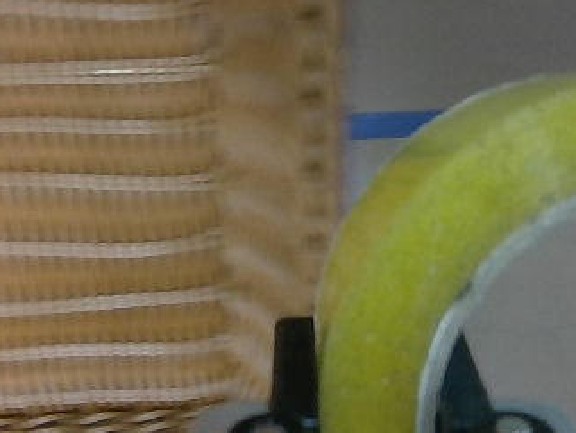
- how far is it the surface at 535,271 to the surface at 271,405
- ~23.9 centimeters.
- hey which is further back, the surface at 229,24 or the surface at 31,401
- The surface at 31,401.
- The surface at 271,405 or the surface at 567,47, which one's closer?
- The surface at 271,405.
